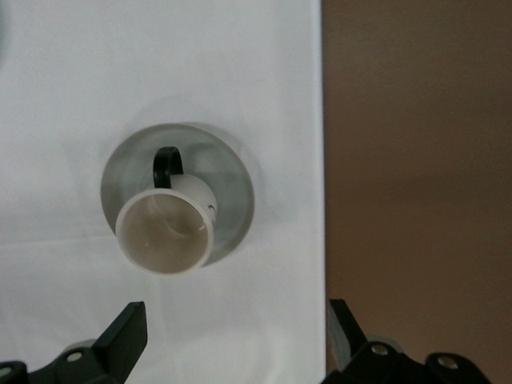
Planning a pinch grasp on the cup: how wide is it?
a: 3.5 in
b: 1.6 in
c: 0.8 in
a
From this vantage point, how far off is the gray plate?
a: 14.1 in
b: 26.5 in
a
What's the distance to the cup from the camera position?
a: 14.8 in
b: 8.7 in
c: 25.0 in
a
